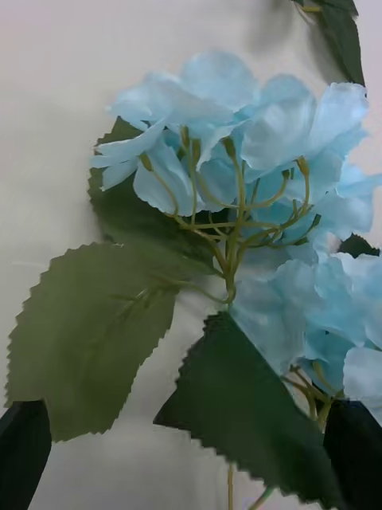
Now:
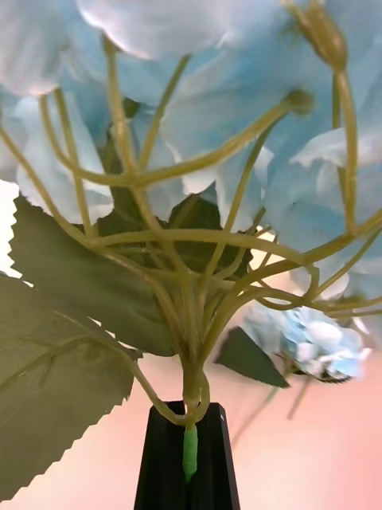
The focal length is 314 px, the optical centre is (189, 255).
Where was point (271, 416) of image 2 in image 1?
out of view
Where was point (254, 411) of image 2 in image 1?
out of view
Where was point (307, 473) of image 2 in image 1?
out of view
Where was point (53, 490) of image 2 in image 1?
out of view
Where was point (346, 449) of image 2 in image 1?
out of view
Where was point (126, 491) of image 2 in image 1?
out of view
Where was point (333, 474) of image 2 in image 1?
out of view
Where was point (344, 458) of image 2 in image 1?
out of view
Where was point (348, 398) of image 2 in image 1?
out of view
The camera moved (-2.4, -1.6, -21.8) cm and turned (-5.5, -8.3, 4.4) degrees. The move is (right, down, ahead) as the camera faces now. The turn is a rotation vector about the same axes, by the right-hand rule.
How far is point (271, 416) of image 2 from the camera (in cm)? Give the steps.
Same point in image 1: out of view, so can't triangulate
Depth by eye ≈ 44.8 cm
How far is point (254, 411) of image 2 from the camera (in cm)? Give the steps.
Same point in image 1: out of view, so can't triangulate
Depth by eye ≈ 44.1 cm
